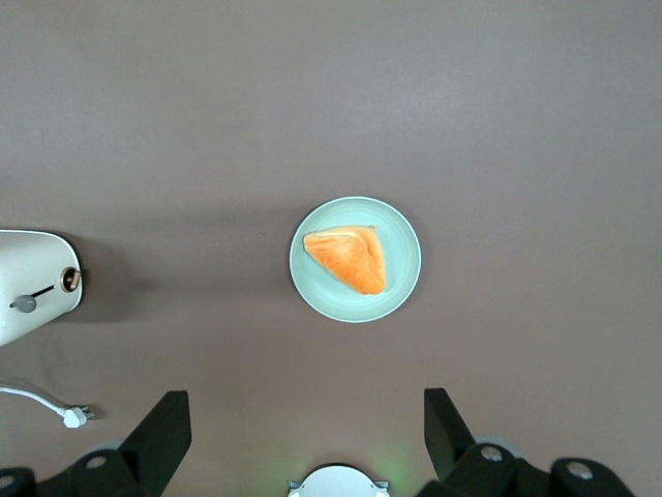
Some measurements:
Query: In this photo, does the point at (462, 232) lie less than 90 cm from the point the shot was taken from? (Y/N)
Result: Y.
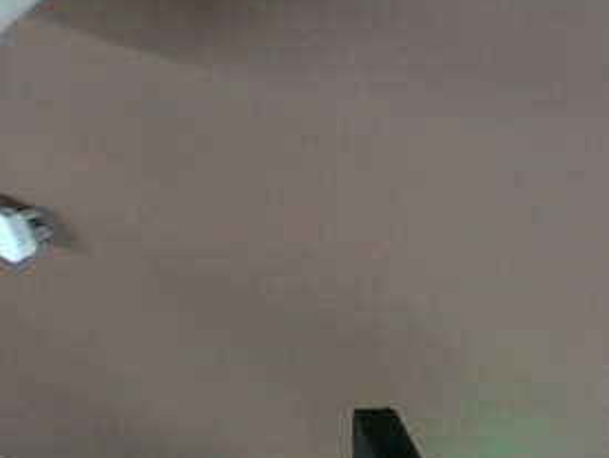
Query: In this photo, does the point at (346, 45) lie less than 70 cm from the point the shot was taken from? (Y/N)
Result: Y.
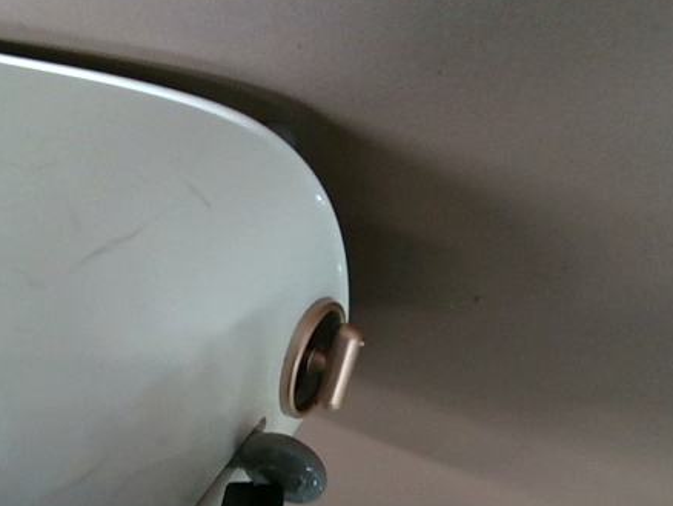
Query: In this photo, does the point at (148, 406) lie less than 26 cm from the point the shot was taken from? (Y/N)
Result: Y.
